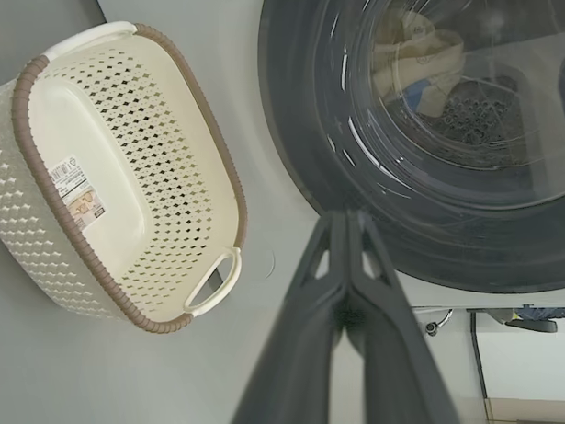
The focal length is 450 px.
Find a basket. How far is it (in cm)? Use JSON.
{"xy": [87, 147], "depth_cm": 51.6}
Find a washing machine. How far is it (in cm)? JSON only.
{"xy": [557, 46], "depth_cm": 44.1}
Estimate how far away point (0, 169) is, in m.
0.339
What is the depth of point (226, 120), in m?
0.545
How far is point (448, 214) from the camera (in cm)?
50.1
